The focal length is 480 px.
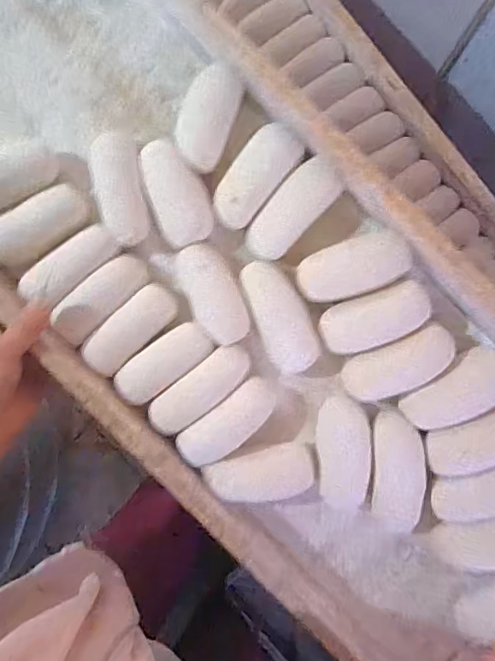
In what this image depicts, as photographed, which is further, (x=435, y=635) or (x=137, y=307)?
(x=435, y=635)

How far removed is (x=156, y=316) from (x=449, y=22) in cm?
54.5

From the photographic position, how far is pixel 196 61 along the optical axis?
402 mm

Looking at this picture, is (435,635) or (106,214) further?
(435,635)

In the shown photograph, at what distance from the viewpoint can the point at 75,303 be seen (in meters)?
0.40

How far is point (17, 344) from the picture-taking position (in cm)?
37.6

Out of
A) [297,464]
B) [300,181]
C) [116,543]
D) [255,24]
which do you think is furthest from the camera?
[116,543]

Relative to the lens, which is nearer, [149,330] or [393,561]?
[149,330]

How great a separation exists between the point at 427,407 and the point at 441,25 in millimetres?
513

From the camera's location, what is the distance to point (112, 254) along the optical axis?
1.303 ft

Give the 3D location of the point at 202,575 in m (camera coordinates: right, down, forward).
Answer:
(-0.074, 0.369, 0.771)

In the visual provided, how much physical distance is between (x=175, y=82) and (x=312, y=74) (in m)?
0.22

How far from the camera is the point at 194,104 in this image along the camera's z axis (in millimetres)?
390

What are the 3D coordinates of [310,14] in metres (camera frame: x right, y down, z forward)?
(0.077, -0.397, 0.563)

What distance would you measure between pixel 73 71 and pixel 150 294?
21.7 centimetres

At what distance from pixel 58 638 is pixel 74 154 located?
0.36 m

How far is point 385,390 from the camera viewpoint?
41.7 centimetres

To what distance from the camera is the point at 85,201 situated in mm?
408

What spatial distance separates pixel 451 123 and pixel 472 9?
205 mm

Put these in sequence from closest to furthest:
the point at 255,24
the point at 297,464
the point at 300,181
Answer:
the point at 300,181 → the point at 297,464 → the point at 255,24

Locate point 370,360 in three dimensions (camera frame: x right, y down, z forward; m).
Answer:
(0.104, 0.021, 0.419)

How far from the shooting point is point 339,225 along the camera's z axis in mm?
430

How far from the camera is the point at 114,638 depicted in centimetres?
31.2
